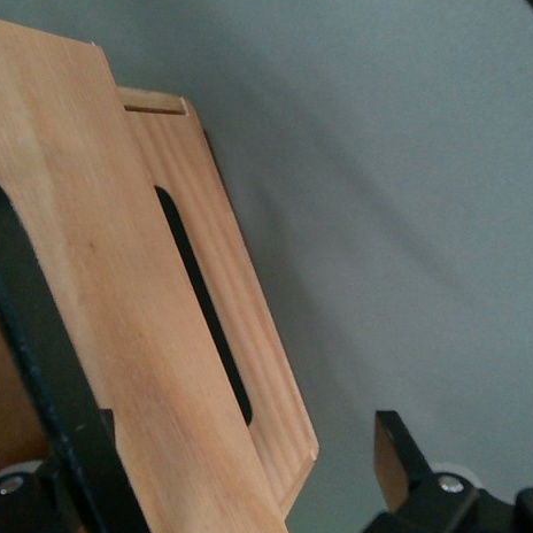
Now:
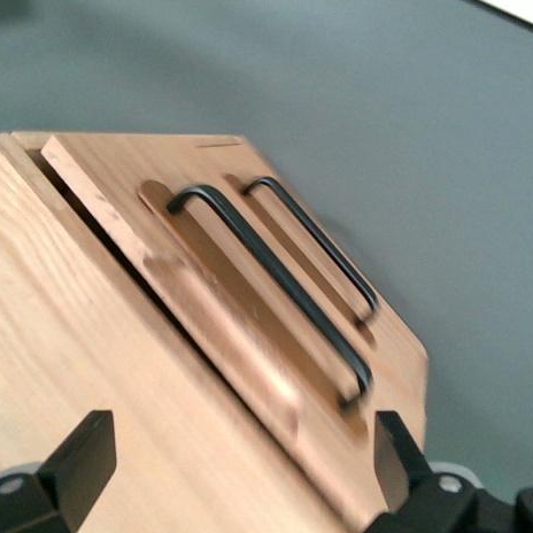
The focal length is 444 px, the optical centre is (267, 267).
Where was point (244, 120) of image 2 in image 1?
[212, 86]
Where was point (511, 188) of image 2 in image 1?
[514, 333]
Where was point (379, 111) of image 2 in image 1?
[389, 154]
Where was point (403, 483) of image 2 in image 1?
on the gripper
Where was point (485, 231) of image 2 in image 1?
[456, 367]
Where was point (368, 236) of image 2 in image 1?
[311, 304]
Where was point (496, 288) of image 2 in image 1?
[439, 437]
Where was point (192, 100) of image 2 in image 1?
[157, 29]
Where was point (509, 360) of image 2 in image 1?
hidden
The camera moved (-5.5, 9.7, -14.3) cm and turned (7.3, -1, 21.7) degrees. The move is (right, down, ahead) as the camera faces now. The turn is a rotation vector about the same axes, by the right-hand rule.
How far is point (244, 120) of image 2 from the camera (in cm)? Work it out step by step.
In image 1: (212, 86)
Lens distortion: small
Corrected for the turn = (212, 86) rotated by (-7.3, 1, -21.7) degrees = (172, 178)
Disparity in x = 172 − 244 = -72 px
Pixels from centre = 172 − 267 = -95 px
Depth = (focal length × move right − pixels from centre × move ahead) ÷ disparity = (444 × (-5.5) − (-95) × (-14.3)) ÷ (-72) = (-2442 − 1358.5) ÷ (-72) = -3800.5 ÷ (-72) = 52.8 cm
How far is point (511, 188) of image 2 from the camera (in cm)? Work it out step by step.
In image 1: (514, 333)
Lens distortion: small
Corrected for the turn = (514, 333) rotated by (-7.3, 1, -21.7) degrees = (545, 291)
Disparity in y = 291 − 188 = 103 px
Pixels from centre = 291 − 267 = 24 px
Depth = (focal length × move down − pixels from centre × move ahead) ÷ disparity = (444 × 9.7 − 24 × (-14.3)) ÷ 103 = (4306.8 − (-343.2)) ÷ 103 = 4650 ÷ 103 = 45.1 cm
